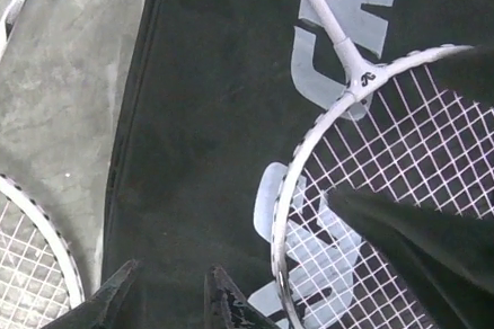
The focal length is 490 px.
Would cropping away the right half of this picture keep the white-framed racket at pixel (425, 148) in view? no
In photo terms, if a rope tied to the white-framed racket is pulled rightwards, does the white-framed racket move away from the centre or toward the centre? away from the centre
